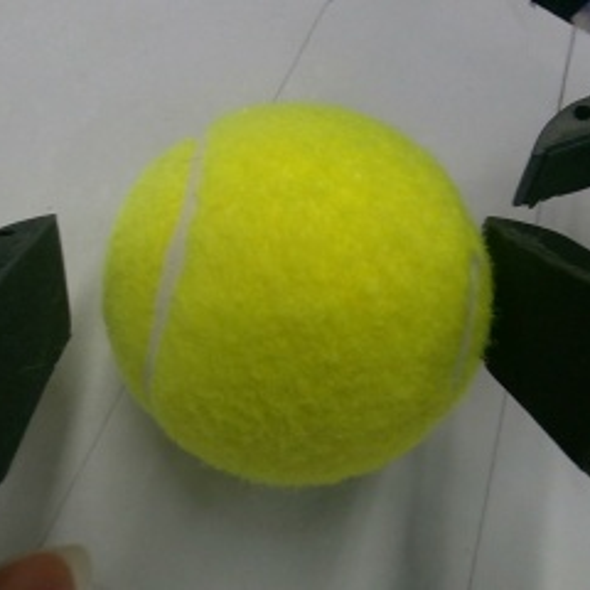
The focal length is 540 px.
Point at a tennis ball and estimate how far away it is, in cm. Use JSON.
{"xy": [298, 288], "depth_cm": 6.8}
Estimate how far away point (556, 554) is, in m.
0.135
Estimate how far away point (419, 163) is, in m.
0.078
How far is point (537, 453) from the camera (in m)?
0.143
